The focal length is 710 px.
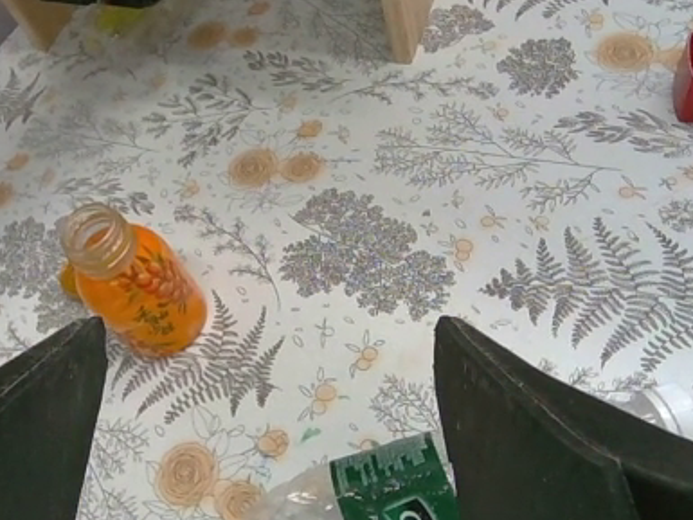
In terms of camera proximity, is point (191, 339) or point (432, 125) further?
point (432, 125)

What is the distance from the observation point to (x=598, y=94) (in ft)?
1.696

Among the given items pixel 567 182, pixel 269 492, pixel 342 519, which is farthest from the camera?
pixel 567 182

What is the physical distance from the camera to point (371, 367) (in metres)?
0.441

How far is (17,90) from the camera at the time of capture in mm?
670

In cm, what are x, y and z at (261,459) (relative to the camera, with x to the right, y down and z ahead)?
(-5.1, 11.9, 42.2)

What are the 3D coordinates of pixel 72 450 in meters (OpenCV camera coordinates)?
(-0.049, 0.034, 0.123)

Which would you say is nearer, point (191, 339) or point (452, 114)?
point (191, 339)

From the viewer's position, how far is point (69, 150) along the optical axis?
606 mm

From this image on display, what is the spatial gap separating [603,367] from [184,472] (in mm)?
253

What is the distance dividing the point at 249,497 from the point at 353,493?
0.309 feet

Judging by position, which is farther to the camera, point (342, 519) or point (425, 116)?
point (425, 116)

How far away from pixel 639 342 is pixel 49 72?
0.577m

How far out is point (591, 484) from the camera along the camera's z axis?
7.9 cm

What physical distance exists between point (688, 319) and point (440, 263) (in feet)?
0.475

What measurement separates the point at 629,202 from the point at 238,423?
11.15 inches

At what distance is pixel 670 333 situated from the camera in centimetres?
41.7

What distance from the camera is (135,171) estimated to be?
574 mm

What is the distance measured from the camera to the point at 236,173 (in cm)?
54.9

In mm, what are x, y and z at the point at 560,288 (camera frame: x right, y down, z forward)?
(129, 17, 444)

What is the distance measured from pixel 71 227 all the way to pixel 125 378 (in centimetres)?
12.2

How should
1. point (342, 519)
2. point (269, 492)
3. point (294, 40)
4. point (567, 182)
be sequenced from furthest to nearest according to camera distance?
point (294, 40), point (567, 182), point (269, 492), point (342, 519)

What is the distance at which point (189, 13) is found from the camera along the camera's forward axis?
67.4 cm
